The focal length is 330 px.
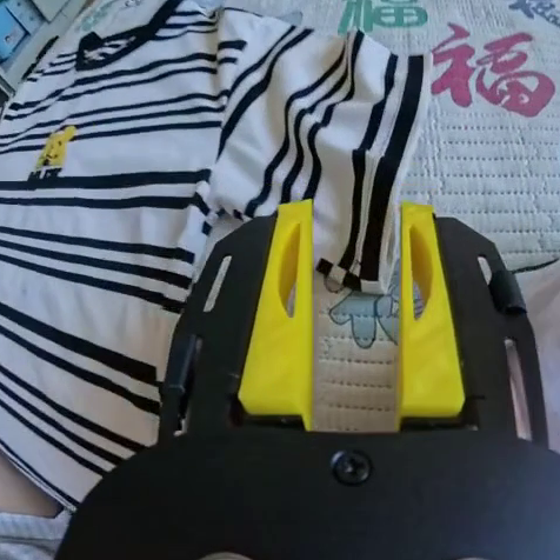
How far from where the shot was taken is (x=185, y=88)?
0.301 metres

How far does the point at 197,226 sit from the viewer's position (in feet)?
0.813

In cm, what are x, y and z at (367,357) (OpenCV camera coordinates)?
(5.2, 4.8, 19.8)

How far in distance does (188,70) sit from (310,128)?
0.187 metres

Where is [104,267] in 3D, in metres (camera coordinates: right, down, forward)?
(-0.155, -0.005, 0.277)

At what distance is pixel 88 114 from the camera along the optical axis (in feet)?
1.131

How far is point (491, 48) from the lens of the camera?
20.9 centimetres

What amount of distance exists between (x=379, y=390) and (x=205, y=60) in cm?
34.8

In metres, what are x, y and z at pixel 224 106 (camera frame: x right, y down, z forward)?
(-0.056, -0.153, 0.274)

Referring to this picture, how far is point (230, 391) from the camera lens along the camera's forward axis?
7.1cm

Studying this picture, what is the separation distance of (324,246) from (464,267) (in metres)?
0.141

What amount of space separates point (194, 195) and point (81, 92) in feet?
0.985

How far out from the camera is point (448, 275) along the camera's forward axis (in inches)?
3.12

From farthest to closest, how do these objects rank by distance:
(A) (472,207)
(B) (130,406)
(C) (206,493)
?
(B) (130,406)
(A) (472,207)
(C) (206,493)

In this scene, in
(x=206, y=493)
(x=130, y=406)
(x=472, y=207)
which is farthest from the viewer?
(x=130, y=406)

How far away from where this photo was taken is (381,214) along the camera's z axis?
0.195 metres

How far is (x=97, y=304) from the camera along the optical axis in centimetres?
27.1

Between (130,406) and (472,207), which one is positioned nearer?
(472,207)

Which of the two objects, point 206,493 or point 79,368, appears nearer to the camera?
point 206,493

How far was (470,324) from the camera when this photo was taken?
7.0 centimetres

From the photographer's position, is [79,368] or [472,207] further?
[79,368]

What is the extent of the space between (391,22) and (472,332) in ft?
1.080

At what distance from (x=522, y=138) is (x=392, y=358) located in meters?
0.189
